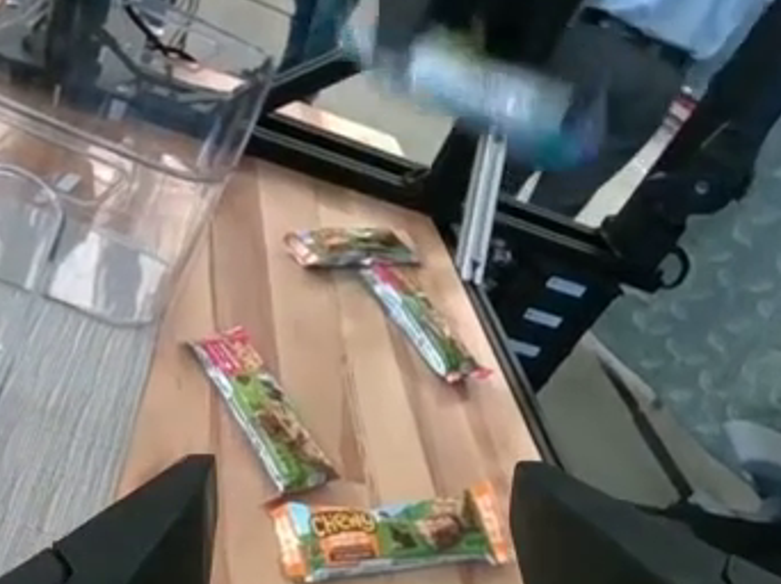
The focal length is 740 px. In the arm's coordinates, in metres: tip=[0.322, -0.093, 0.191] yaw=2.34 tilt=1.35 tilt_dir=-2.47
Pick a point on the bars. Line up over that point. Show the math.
Bars: pixel (352, 532)
Spot straight below the gripper: below the picture
Gap right in the picture ≈ 0.078 m
Gap up in the picture ≈ 0.170 m
Picture right, in the arm's axes = (cos(yaw), sin(yaw)) = (cos(2.34), sin(2.34)) = (-0.696, 0.718)
Picture up, in the arm's axes = (-sin(yaw), cos(yaw)) = (-0.718, -0.696)
Move = gap right × picture right + gap up × picture up = 0.078 × (-0.696, 0.718) + 0.170 × (-0.718, -0.696) = (-0.176, -0.062) m
New position = tip + move = (0.322, -0.093) + (-0.176, -0.062) = (0.146, -0.155) m
Distance to move = √((-0.176)² + (-0.062)²) = 0.187 m
Lined up already (within 0.02 m)? 0.187 ≥ 0.02, so no
